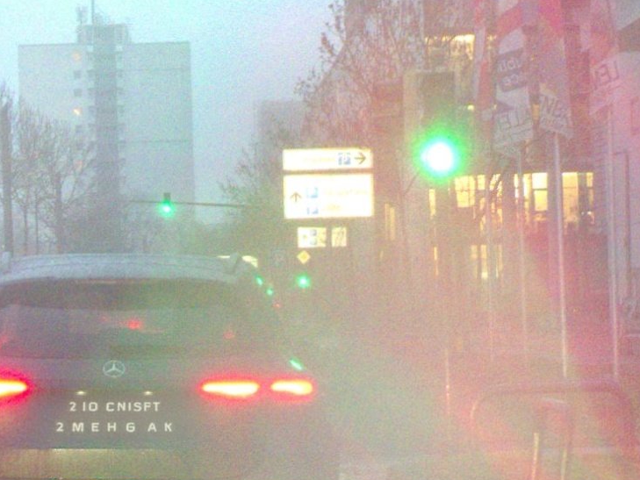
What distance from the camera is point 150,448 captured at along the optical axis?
11855 mm

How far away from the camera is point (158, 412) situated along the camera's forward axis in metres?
11.9

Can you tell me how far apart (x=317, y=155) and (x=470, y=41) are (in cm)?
419

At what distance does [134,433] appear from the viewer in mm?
11857

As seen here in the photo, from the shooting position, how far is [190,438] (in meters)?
11.9

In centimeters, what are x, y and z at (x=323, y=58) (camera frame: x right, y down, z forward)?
(8, -401, 6685)

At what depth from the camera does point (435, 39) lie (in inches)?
2630

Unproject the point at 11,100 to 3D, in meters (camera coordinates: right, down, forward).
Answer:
(-1.22, -0.55, 11.90)

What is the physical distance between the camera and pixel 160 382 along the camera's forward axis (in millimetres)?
11888

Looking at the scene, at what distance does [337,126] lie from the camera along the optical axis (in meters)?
66.9

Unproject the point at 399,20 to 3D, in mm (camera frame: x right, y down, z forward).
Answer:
(1742, -4817, 66757)

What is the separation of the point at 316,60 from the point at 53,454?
55246 mm

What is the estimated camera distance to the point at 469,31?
66.8m

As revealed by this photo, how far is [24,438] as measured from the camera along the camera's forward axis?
38.8 feet
